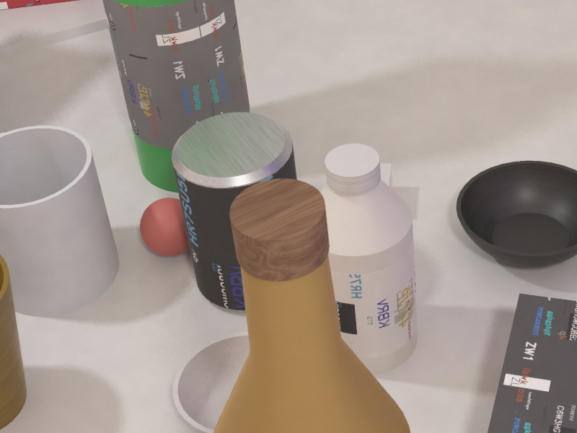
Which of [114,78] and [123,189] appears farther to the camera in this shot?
[114,78]

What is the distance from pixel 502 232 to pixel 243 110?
0.669ft

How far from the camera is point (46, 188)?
0.824 metres

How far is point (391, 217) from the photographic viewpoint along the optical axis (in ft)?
2.176

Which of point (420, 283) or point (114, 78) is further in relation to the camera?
point (114, 78)

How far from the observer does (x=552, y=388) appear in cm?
61.8

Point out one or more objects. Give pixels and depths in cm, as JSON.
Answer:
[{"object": "bottle", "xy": [370, 259], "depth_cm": 66.1}, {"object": "mug", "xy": [56, 228], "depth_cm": 74.6}]

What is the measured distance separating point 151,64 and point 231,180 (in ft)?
0.468

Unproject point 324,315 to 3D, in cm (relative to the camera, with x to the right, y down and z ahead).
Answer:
(1.2, 3.2, 39.1)

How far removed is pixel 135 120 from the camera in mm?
852

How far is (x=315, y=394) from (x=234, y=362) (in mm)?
323

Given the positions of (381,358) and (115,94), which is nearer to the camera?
(381,358)

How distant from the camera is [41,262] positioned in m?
0.758

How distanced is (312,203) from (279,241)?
1.9cm

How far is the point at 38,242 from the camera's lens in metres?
0.748

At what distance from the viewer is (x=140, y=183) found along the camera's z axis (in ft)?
2.912

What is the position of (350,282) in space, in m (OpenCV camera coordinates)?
(0.035, 0.037, 0.672)

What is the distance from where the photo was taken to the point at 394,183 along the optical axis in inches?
33.78
